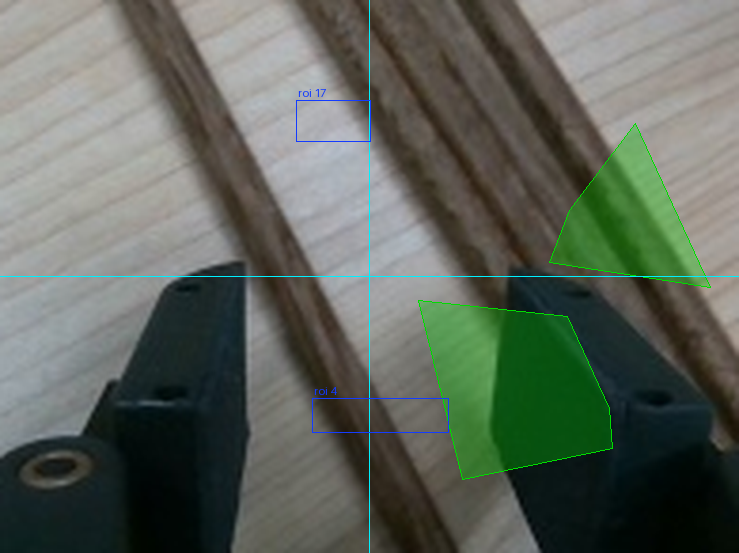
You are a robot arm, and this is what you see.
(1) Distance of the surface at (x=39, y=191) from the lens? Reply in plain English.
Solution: Roughly 11.6 centimetres from the viewpoint.
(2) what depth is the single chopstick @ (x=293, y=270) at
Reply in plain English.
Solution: Depth: 11.7 centimetres.
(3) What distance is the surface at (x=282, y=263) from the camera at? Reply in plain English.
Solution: 11.7 centimetres.
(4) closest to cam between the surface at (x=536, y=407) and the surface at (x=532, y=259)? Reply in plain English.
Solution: Going with the surface at (x=536, y=407).
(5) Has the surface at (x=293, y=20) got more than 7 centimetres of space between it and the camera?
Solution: Yes.
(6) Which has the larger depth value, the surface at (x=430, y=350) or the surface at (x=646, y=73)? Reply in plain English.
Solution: I think the surface at (x=646, y=73).
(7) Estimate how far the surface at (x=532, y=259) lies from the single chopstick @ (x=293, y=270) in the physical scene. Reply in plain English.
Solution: Roughly 3.4 centimetres in a straight line.
